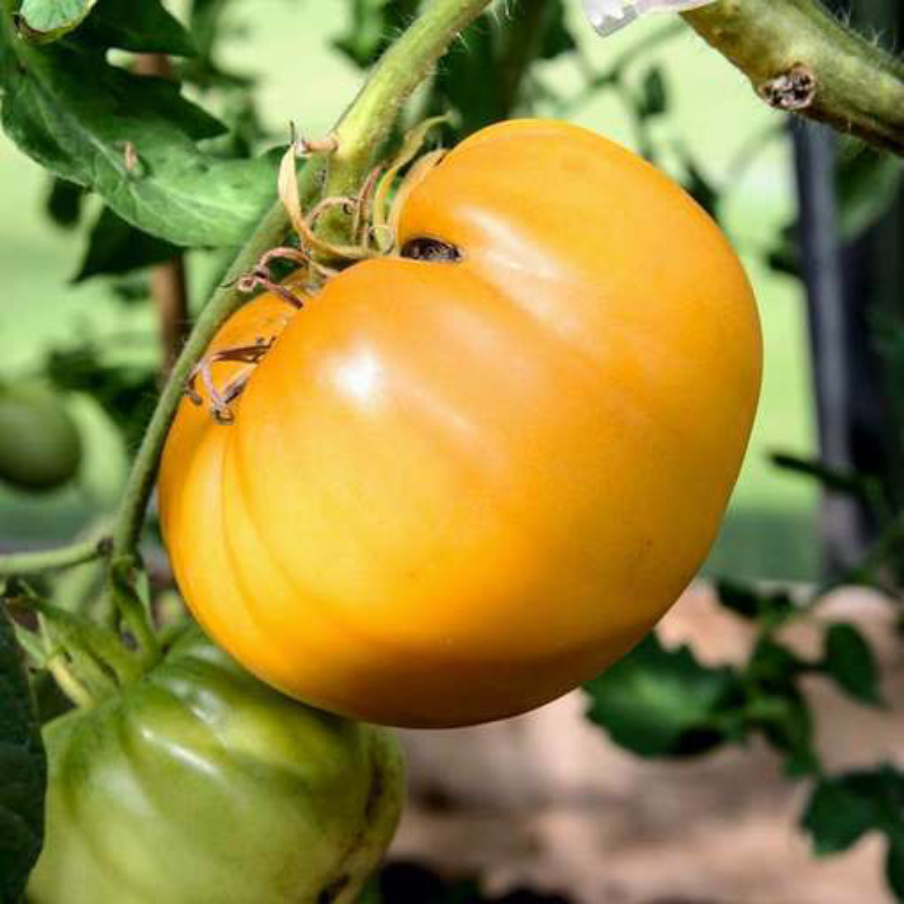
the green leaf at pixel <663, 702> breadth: 3.9 cm
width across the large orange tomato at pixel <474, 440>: 9.7 cm
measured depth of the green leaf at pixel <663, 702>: 75.7 cm
